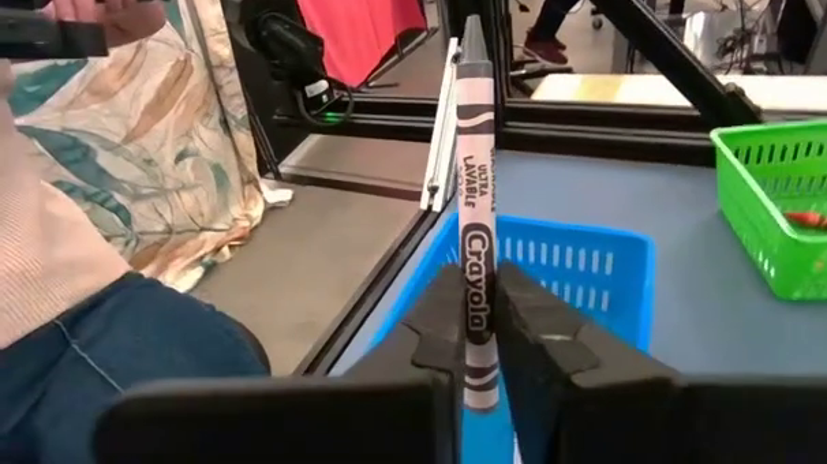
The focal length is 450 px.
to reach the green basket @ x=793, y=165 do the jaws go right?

Yes

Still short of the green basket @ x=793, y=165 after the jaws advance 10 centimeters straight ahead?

Yes

